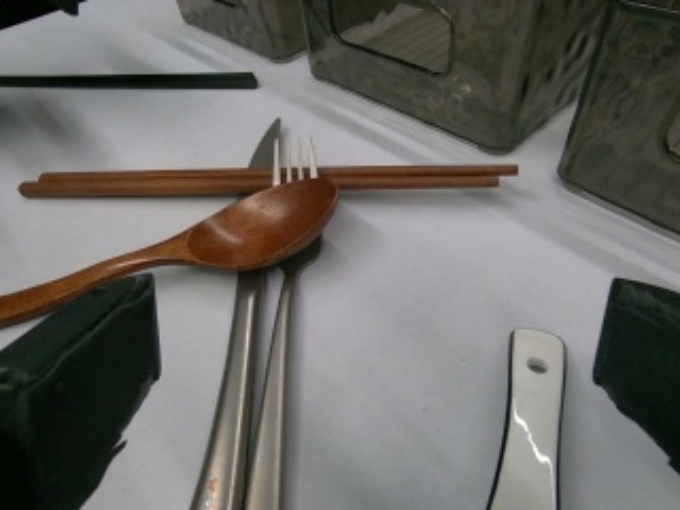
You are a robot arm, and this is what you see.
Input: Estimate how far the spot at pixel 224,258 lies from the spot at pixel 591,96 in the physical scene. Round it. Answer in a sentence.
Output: The distance from the spot at pixel 591,96 to the spot at pixel 224,258 is 6 inches.
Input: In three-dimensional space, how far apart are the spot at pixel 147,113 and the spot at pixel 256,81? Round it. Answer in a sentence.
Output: The straight-line distance between the spot at pixel 147,113 and the spot at pixel 256,81 is 3 inches.
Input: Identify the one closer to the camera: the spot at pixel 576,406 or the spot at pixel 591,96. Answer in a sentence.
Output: The nearer to the camera, of the spot at pixel 576,406 and the spot at pixel 591,96, is the spot at pixel 576,406.
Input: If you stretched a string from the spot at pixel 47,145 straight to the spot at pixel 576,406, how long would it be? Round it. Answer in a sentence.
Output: The 3D distance between the spot at pixel 47,145 and the spot at pixel 576,406 comes to 13 inches.
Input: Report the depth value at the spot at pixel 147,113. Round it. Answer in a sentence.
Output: Relative to the camera, the spot at pixel 147,113 sits at a depth of 12 inches.
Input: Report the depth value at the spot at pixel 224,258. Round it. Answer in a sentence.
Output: Looking through the camera, the spot at pixel 224,258 is about 7 inches away.
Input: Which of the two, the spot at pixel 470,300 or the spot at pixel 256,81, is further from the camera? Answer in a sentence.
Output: Seen from the camera, of the spot at pixel 470,300 and the spot at pixel 256,81 the further one is the spot at pixel 256,81.
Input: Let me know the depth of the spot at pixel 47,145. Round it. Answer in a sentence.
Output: From where the picture was taken, the spot at pixel 47,145 is about 11 inches away.
